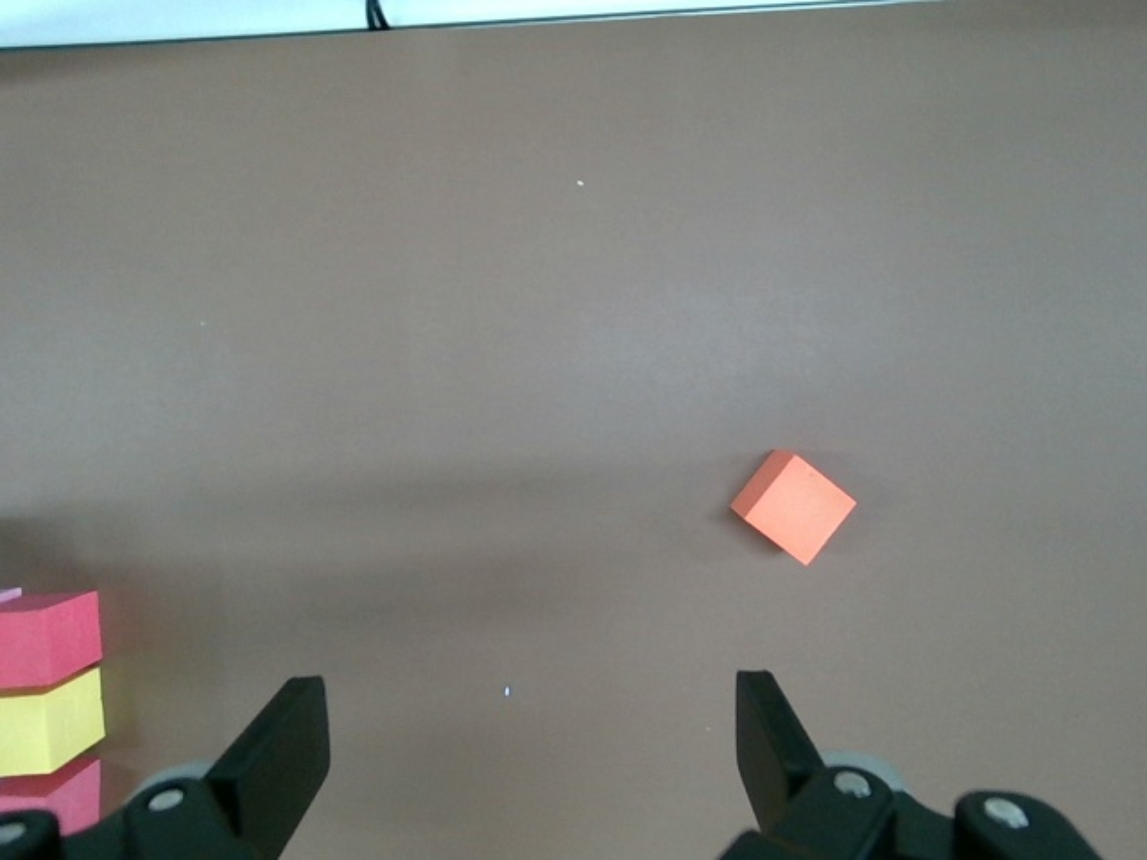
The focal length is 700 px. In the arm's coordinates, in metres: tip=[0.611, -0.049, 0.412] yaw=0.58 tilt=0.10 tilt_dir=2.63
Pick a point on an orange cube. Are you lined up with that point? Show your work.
Orange cube: pixel (791, 502)
Where the gripper would land: (585, 492)
Offset right in the picture ≈ 0.155 m
Offset up in the picture ≈ -0.003 m
Picture right, in the arm's axes = (cos(yaw), sin(yaw)) = (cos(0.58), sin(0.58)) = (0.836, 0.548)
Picture up, in the arm's axes = (-sin(yaw), cos(yaw)) = (-0.548, 0.836)
Move = offset right × picture right + offset up × picture up = 0.155 × (0.836, 0.548) + (-0.003) × (-0.548, 0.836) = (0.131, 0.082) m
Goal = tip + move = (0.611, -0.049) + (0.131, 0.082) = (0.742, 0.033) m
Distance to move = √(0.131² + 0.082²) = 0.155 m
Lined up (within 0.02 m)? 0.155 ≥ 0.02, so no
